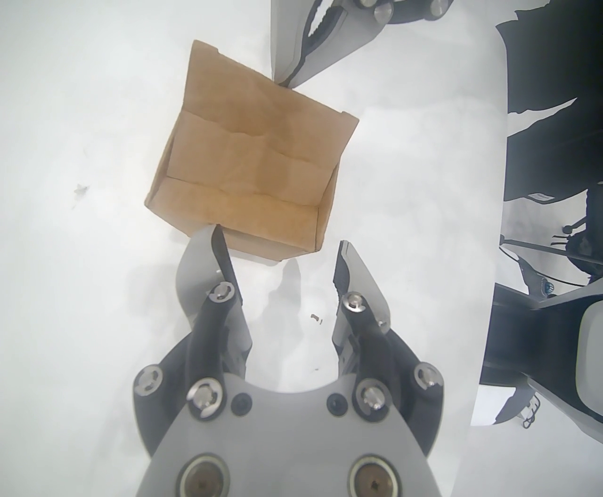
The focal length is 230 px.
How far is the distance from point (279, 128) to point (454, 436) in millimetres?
334

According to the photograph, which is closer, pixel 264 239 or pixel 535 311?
pixel 264 239

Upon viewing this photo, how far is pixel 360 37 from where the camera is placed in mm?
89

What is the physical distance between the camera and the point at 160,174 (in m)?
0.101

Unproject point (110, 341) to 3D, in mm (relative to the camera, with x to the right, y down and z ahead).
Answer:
(-132, 68, 156)

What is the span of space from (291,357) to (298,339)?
0.052 ft

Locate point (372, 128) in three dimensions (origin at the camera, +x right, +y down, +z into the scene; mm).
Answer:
(83, -125, 232)

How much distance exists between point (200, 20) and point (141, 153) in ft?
0.471

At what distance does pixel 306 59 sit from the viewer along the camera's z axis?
0.309 ft

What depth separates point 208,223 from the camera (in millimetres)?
107

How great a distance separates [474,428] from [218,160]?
1.718 meters

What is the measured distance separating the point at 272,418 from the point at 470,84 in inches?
16.73

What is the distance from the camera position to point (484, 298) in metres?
0.250

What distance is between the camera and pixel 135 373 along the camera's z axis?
6.22 inches

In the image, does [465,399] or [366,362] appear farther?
[465,399]

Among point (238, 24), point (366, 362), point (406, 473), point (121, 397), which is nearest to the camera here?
point (406, 473)

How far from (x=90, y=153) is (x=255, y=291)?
16.6 centimetres

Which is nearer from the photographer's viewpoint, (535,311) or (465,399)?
(465,399)

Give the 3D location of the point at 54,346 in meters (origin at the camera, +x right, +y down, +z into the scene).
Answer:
(-0.169, 0.070, 0.146)

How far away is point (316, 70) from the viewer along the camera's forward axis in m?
0.098

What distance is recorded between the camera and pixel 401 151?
0.784 ft

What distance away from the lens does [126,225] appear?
0.544ft

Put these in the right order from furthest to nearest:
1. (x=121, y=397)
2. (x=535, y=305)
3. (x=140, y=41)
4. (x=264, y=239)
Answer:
(x=535, y=305)
(x=140, y=41)
(x=121, y=397)
(x=264, y=239)
